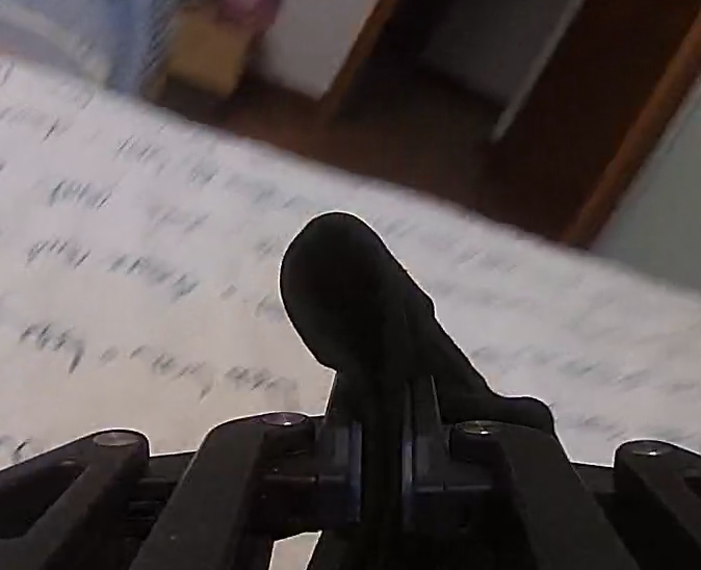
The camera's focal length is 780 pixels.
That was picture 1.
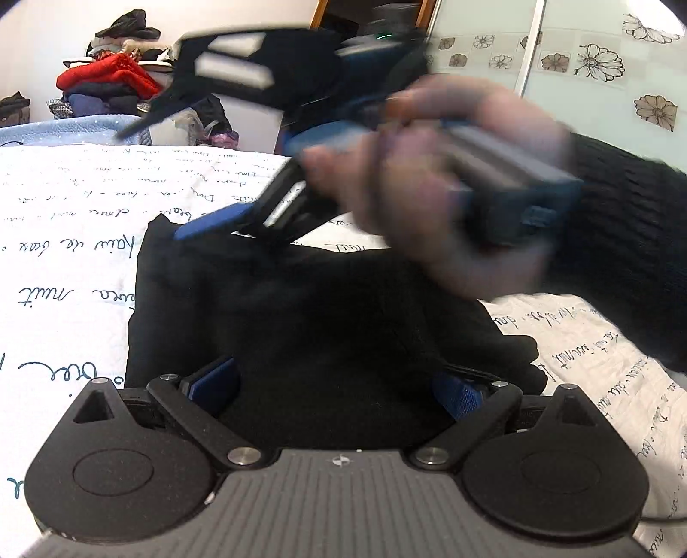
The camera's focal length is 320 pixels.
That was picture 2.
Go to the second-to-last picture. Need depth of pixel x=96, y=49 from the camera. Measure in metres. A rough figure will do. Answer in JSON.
{"estimate_m": 0.8}

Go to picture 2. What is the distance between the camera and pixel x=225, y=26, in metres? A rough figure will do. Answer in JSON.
{"estimate_m": 1.7}

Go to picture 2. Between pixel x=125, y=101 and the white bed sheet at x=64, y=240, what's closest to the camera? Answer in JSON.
{"estimate": "white bed sheet at x=64, y=240"}

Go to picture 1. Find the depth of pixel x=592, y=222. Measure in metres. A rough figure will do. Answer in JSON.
{"estimate_m": 1.8}

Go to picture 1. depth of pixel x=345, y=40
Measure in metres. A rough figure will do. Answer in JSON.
{"estimate_m": 2.6}

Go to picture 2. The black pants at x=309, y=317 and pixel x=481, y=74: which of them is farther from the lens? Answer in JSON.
{"estimate": "pixel x=481, y=74"}

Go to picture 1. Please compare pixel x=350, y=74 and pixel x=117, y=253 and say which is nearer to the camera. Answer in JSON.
{"estimate": "pixel x=117, y=253"}

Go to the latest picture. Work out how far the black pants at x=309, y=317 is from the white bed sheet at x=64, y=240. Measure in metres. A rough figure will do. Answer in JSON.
{"estimate_m": 0.2}

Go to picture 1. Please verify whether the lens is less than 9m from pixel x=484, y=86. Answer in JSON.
{"estimate": true}

